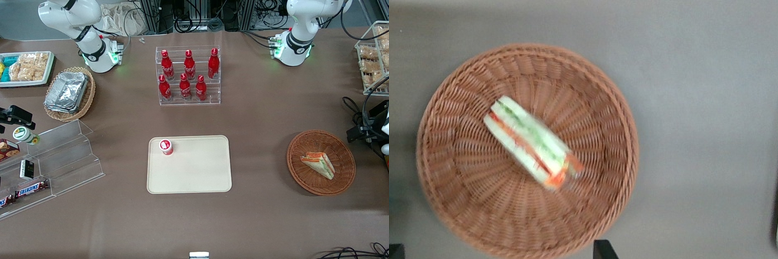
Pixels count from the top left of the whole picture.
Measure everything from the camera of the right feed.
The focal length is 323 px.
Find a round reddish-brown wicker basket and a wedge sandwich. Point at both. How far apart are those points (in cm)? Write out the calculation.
Round reddish-brown wicker basket: at (461, 205), depth ≈ 45.9 cm
Wedge sandwich: at (530, 142), depth ≈ 37.4 cm
Difference in the image plane ≈ 13.9 cm
Depth difference = 45.9 − 37.4 = 8.5 cm
Distance = √(difference in the image plane² + depth difference²) = √(13.9² + 8.5²) = 16.3 cm
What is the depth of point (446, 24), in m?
0.456
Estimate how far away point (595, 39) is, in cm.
46.3
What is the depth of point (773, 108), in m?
0.481
